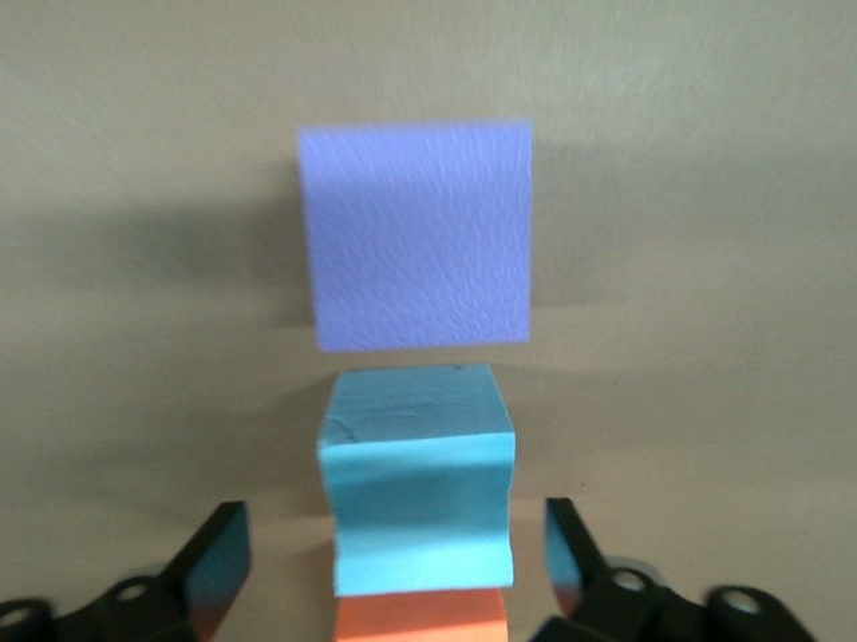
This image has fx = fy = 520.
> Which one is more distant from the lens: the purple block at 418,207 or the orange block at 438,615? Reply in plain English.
Of the purple block at 418,207 and the orange block at 438,615, the more distant from the viewpoint is the orange block.
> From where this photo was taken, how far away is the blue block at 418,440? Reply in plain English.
The blue block at 418,440 lies at roughly 144 millimetres from the camera.
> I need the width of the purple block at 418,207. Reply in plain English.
For the purple block at 418,207, the width is 56 millimetres.
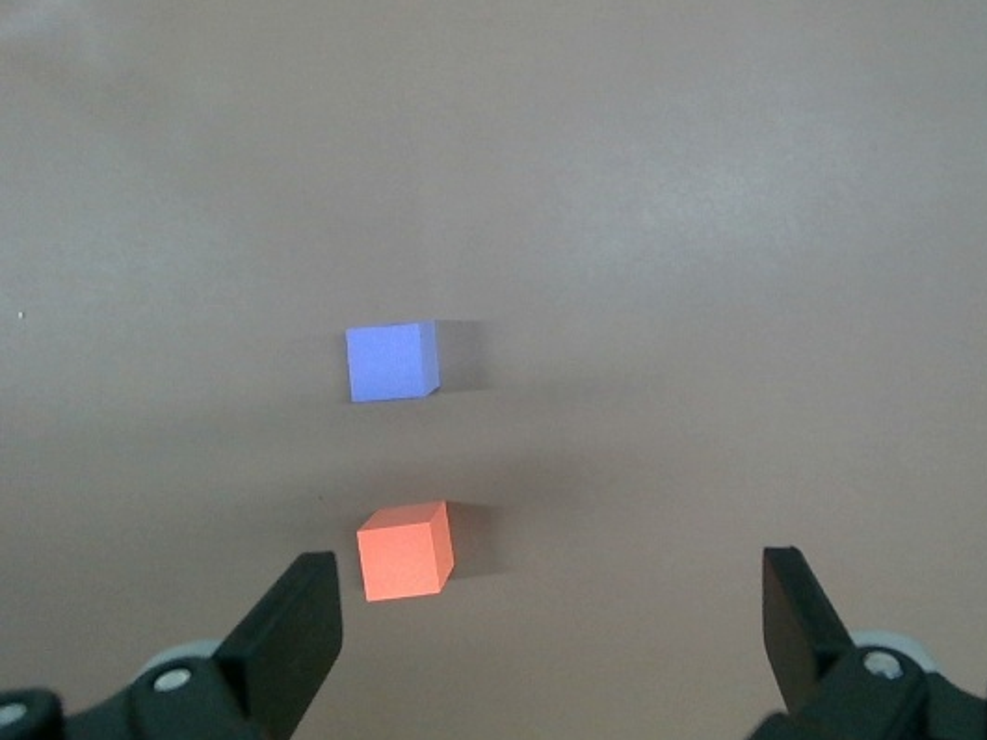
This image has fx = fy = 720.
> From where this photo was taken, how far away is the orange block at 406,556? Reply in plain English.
The orange block at 406,556 lies at roughly 592 millimetres from the camera.
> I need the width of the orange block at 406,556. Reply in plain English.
For the orange block at 406,556, the width is 73 millimetres.
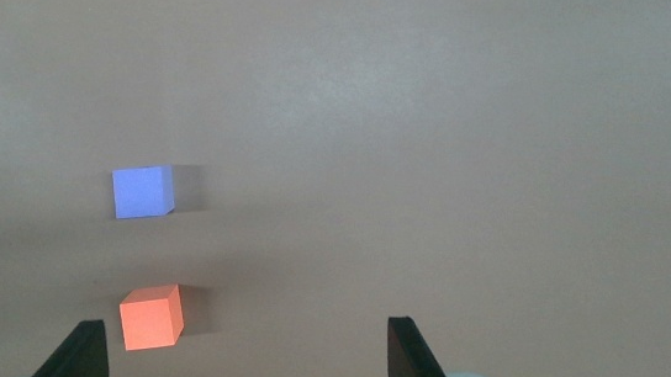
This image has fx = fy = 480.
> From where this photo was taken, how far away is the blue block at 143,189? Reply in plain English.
The blue block at 143,189 lies at roughly 580 millimetres from the camera.
